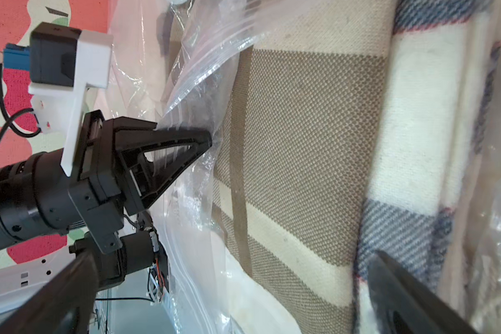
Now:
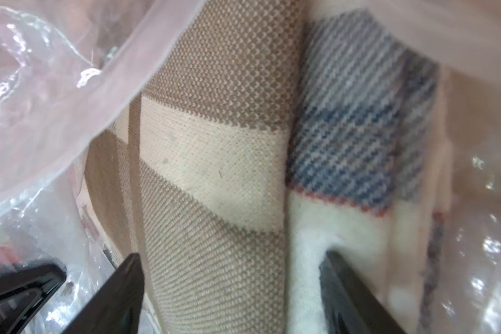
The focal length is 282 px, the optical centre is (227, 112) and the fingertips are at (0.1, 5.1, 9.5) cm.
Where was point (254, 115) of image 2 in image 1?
out of view
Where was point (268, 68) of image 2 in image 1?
out of view
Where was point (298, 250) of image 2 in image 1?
[394, 74]
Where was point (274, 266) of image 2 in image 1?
[378, 84]
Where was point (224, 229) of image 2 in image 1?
[344, 61]
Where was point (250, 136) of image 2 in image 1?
out of view
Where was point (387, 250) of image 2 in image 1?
[466, 45]
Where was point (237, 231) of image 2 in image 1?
[356, 58]
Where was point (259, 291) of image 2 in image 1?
[364, 103]
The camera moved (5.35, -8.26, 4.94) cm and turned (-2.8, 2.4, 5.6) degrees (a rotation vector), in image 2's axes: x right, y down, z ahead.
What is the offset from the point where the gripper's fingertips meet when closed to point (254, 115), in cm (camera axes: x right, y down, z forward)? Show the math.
Same point in image 1: out of view, so can't triangulate
Estimated depth ≈ 9.0 cm
Right of the camera = (x - centre x) * depth / focal length = (254 - 227) * 9.0 / 282 = 0.9 cm
Down from the camera = (y - centre y) * depth / focal length = (115 - 112) * 9.0 / 282 = 0.1 cm
From the fingertips = (right, down, depth) - fingertips = (0.9, 0.1, 9.0) - (0.1, 5.1, 9.5) = (0.8, -5.0, -0.5) cm
Between the fingers? no
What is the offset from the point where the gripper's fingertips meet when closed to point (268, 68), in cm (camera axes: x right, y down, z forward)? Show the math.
Same point in image 1: out of view, so can't triangulate
Estimated depth ≈ 8.7 cm
Right of the camera = (x - centre x) * depth / focal length = (268 - 227) * 8.7 / 282 = 1.3 cm
Down from the camera = (y - centre y) * depth / focal length = (68 - 112) * 8.7 / 282 = -1.4 cm
From the fingertips = (right, down, depth) - fingertips = (1.3, -1.4, 8.7) - (0.1, 5.1, 9.5) = (1.2, -6.5, -0.8) cm
Between the fingers? no
